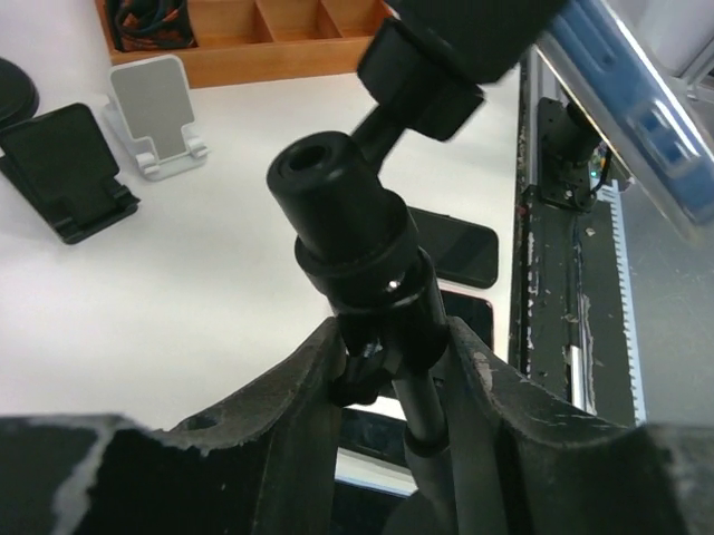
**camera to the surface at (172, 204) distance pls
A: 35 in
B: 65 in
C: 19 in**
C: 19 in

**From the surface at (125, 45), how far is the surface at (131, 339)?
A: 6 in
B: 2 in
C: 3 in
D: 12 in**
D: 12 in

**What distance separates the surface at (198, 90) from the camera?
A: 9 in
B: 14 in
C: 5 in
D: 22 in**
D: 22 in

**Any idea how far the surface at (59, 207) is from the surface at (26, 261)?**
2 in

